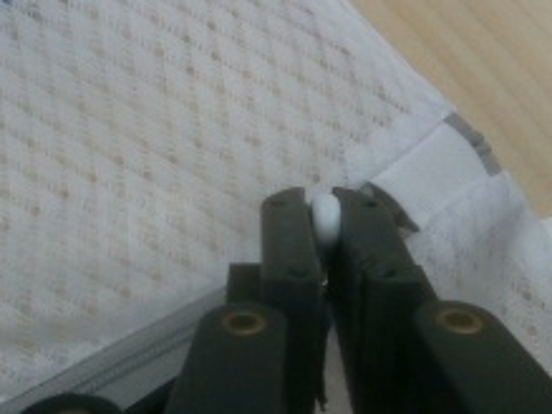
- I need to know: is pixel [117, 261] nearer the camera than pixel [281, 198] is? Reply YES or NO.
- NO
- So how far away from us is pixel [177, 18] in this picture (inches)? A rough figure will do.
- 6 in
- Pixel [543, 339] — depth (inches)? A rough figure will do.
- 5 in
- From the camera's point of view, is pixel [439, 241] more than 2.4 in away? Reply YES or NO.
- YES
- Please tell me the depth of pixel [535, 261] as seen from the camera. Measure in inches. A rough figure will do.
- 5 in
